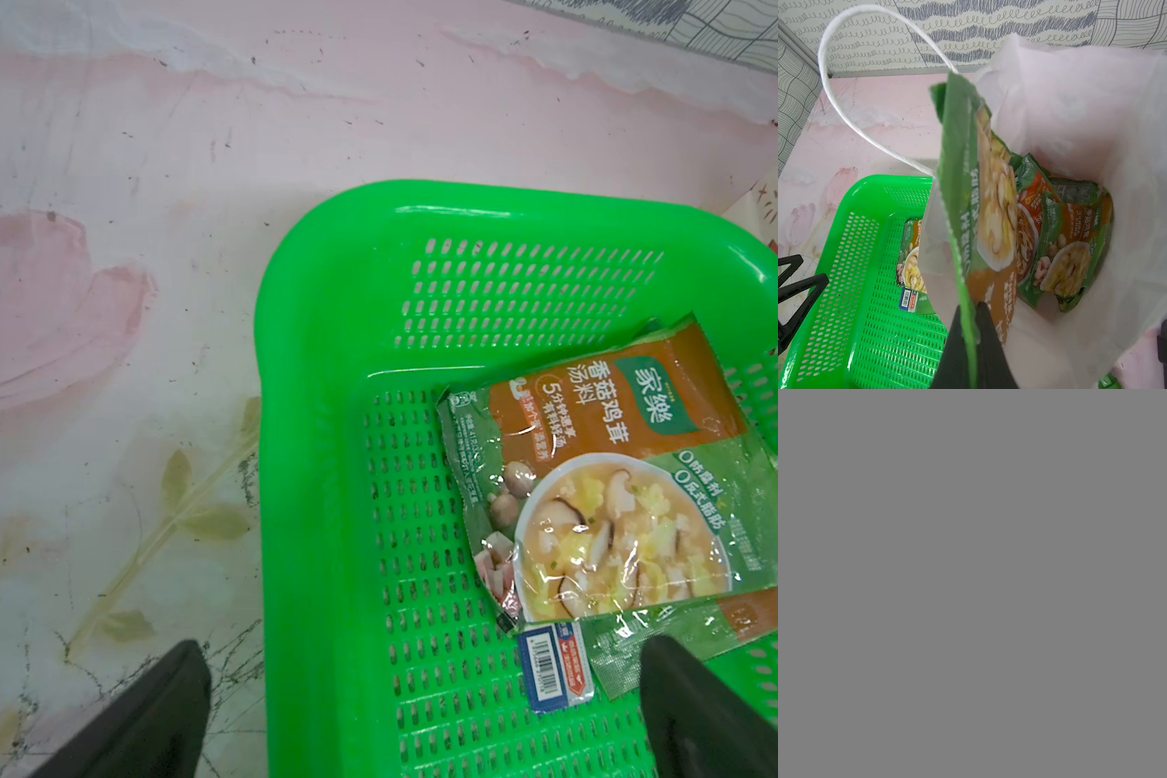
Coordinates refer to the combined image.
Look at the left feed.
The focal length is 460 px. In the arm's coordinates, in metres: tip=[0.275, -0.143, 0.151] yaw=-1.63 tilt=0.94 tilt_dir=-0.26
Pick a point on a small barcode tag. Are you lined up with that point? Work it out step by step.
Small barcode tag: pixel (551, 665)
Where the gripper would land if it went straight down: (353, 648)
Gap right in the image ~ 0.097 m
Gap up in the image ~ -0.008 m
Image right, in the arm's axes = (cos(yaw), sin(yaw)) = (cos(-1.63), sin(-1.63)) = (-0.059, -0.998)
Image up, in the arm's axes = (-sin(yaw), cos(yaw)) = (0.998, -0.059)
Move = gap right * image right + gap up * image up = 0.097 * (-0.059, -0.998) + (-0.008) * (0.998, -0.059) = (-0.014, -0.096) m
Target = tip + move = (0.275, -0.143) + (-0.014, -0.096) = (0.261, -0.239) m
Distance to move = sqrt((-0.014)**2 + (-0.096)**2) = 0.097 m
Lined up (within 0.02 m)? 0.097 >= 0.02, so no
